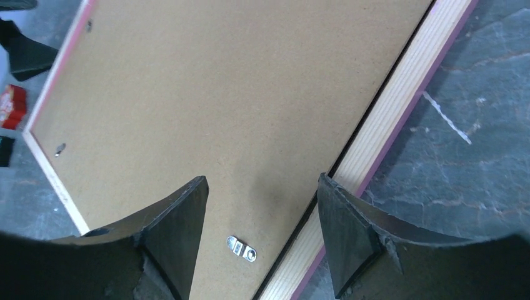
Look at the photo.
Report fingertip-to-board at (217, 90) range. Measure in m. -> 0.105
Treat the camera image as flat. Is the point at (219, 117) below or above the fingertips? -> above
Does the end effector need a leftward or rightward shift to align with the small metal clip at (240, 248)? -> left
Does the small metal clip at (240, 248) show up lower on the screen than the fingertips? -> yes
